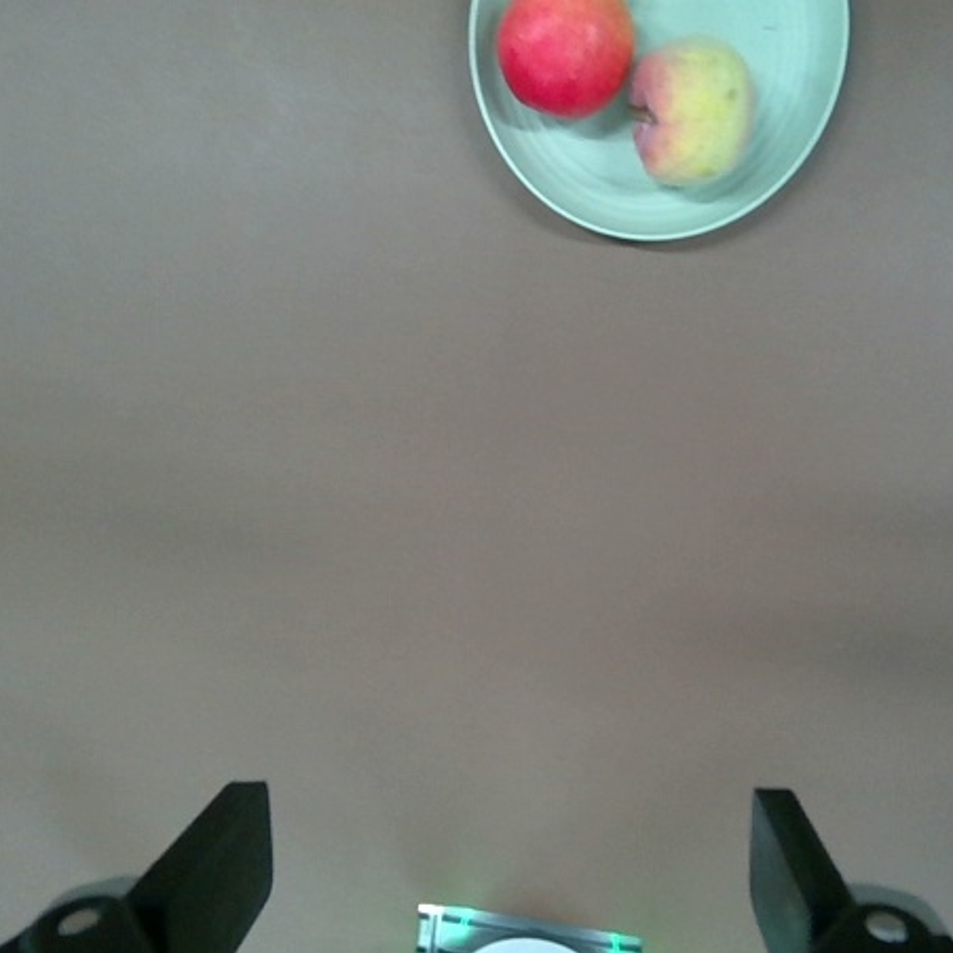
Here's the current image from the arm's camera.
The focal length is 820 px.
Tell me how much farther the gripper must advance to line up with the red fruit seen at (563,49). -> approximately 13.1 in
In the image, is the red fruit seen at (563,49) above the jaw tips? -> yes
